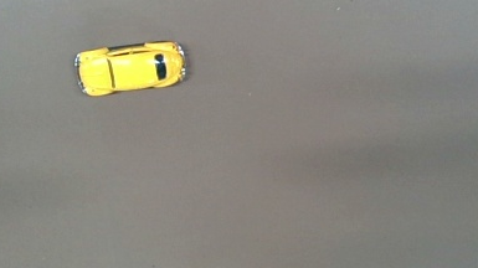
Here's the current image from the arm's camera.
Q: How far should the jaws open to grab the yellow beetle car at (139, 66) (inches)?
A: 1.7 inches
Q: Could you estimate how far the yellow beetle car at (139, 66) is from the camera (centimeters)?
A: 47.5 centimeters
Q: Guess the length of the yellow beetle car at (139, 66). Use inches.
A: 4.4 inches
